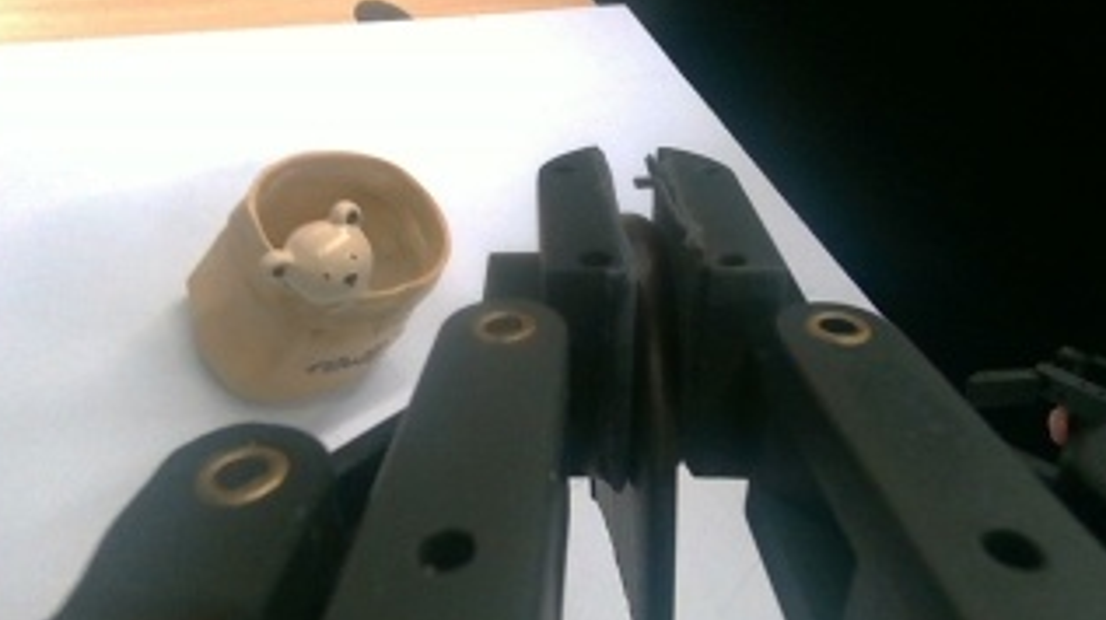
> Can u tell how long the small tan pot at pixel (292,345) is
10.5 centimetres
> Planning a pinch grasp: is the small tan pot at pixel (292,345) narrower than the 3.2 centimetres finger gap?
no
